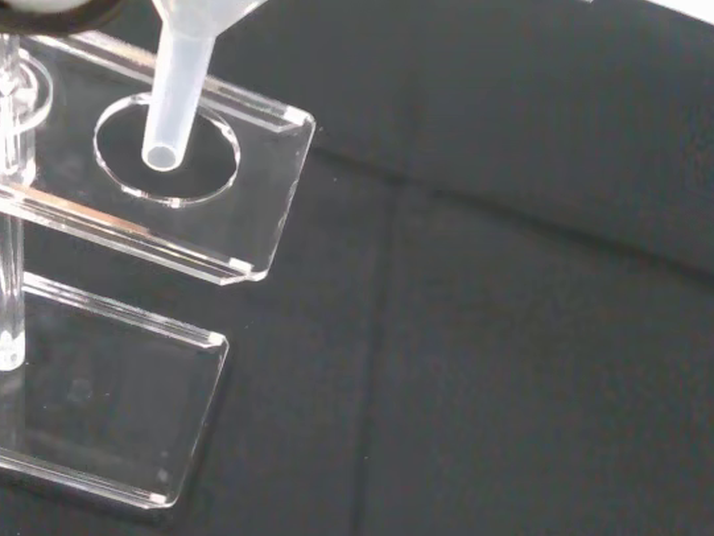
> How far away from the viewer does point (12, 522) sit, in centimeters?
35.8 cm
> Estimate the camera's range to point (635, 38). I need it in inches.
30.6 in
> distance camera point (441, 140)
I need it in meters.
0.601 m
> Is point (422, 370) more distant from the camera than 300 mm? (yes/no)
Yes
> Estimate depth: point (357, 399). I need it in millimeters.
450 mm
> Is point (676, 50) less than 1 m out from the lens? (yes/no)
Yes
